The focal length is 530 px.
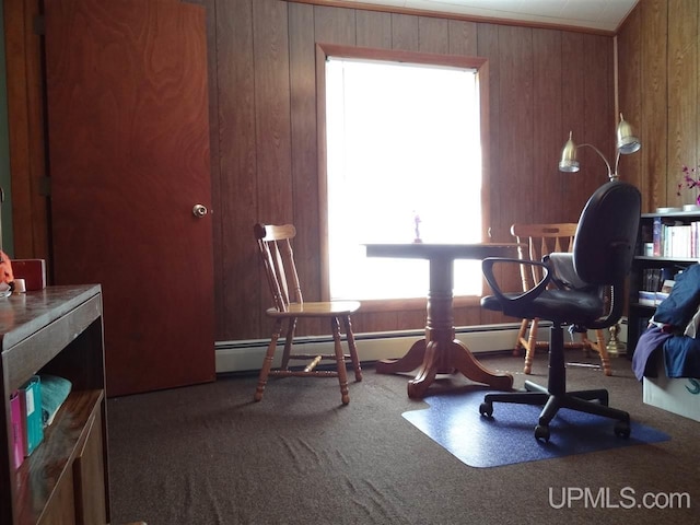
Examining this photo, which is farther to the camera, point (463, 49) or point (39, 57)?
point (463, 49)

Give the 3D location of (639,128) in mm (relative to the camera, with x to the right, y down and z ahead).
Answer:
(1992, -923, 3678)

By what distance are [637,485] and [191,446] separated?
1.48 m

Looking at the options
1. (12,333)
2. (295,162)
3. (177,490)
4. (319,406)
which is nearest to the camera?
(12,333)

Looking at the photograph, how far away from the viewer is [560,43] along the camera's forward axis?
3688 mm

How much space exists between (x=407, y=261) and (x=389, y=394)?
1.08 meters

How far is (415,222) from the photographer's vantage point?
9.57 ft

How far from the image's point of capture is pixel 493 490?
1.57m

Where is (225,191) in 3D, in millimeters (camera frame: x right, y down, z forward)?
(-714, -406, 3070)

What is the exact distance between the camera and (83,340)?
1.34 m

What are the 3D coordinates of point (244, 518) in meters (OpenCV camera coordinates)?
(-0.28, 0.69, 1.43)

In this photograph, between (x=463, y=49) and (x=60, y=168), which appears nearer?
(x=60, y=168)

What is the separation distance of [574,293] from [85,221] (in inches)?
90.0

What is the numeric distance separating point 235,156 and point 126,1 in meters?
0.93

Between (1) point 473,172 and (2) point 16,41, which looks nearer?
(2) point 16,41

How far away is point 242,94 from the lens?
3.09 m

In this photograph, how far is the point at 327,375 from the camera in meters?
2.51

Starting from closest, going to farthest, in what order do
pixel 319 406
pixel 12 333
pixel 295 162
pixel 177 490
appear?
pixel 12 333
pixel 177 490
pixel 319 406
pixel 295 162

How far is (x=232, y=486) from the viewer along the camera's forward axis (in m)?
1.63

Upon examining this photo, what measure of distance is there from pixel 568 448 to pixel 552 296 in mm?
600

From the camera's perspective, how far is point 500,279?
3621 millimetres

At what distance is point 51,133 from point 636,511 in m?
2.77

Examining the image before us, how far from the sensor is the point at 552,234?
3.30 metres
